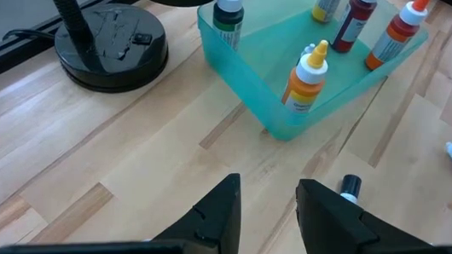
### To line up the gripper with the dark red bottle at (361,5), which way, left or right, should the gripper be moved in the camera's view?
Right.

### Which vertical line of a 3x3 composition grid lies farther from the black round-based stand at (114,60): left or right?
Right.

